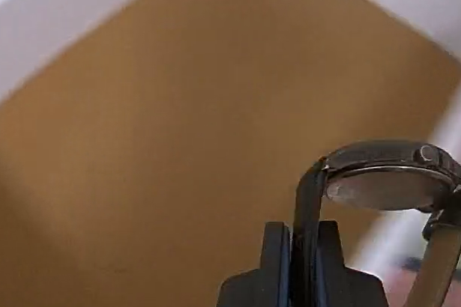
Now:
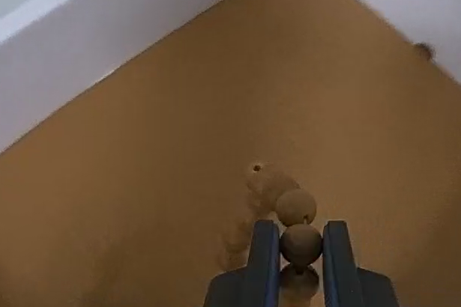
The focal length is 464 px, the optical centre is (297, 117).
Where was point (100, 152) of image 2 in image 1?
[89, 84]
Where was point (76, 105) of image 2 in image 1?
[70, 53]
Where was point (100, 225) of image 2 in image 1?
[90, 136]
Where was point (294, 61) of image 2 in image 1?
[241, 5]
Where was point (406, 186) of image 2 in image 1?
[340, 92]
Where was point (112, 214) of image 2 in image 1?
[99, 127]
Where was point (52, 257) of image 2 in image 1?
[54, 163]
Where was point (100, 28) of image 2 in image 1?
out of view
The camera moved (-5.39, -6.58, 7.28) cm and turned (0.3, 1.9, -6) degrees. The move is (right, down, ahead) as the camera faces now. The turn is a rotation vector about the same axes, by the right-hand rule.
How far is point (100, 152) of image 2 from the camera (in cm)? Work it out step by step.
Same point in image 1: (89, 84)
Lens distortion: too large to triangulate
Estimated depth ≈ 27.8 cm
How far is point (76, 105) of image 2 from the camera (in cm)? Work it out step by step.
Same point in image 1: (70, 53)
Lens distortion: too large to triangulate
Estimated depth ≈ 28.8 cm
